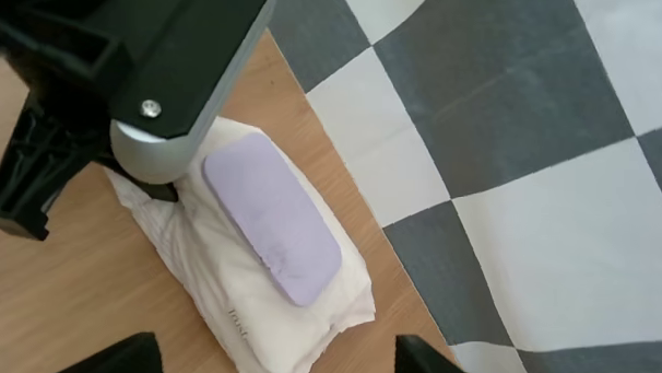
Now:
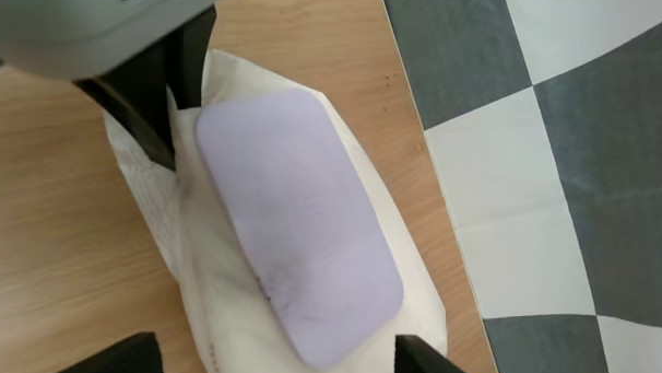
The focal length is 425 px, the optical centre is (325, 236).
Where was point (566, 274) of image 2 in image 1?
[426, 176]
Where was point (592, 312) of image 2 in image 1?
[448, 198]
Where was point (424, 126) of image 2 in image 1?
[304, 90]
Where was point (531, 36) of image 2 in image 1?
[362, 10]
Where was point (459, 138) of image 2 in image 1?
[331, 94]
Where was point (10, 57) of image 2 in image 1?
moved
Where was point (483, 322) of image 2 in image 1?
[382, 229]
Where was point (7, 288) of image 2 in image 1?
[22, 259]
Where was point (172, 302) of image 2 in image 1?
[146, 250]
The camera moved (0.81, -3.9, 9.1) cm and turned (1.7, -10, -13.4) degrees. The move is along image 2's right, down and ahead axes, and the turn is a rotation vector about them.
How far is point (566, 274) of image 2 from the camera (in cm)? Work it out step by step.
Match in image 1: (426, 176)
Lens distortion: small
Corrected for the turn = (426, 176) rotated by (-1.7, 10, 13.4) degrees = (518, 221)
Shift in y = 221 - 274 = -53 px
Pixels from centre = 221 - 236 = -15 px
Depth = (focal length · move down - pixels from centre · move ahead) / shift = (425 · (-3.9) - (-15) · 9.1) / (-53) = (-1657.5 - (-136.5)) / (-53) = -1521 / (-53) = 28.7 cm
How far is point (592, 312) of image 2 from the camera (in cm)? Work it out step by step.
Match in image 1: (448, 198)
Lens distortion: small
Corrected for the turn = (448, 198) rotated by (-1.7, 10, 13.4) degrees = (537, 249)
Shift in y = 249 - 312 = -63 px
Pixels from centre = 249 - 236 = 13 px
Depth = (focal length · move down - pixels from centre · move ahead) / shift = (425 · (-3.9) - 13 · 9.1) / (-63) = (-1657.5 - 118.3) / (-63) = -1775.8 / (-63) = 28.2 cm
